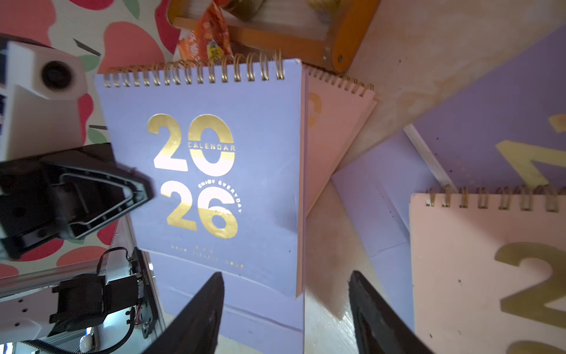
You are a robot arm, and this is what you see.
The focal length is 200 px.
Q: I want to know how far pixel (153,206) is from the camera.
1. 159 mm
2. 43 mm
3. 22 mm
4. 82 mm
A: 1. 159 mm
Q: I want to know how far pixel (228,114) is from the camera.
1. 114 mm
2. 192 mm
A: 1. 114 mm
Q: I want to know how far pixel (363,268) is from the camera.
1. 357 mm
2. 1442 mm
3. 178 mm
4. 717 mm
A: 3. 178 mm
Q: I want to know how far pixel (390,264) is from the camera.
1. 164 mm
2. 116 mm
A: 1. 164 mm
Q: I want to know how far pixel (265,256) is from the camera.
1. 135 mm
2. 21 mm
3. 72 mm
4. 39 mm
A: 1. 135 mm
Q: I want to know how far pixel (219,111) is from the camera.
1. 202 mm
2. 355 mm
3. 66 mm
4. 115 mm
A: 4. 115 mm
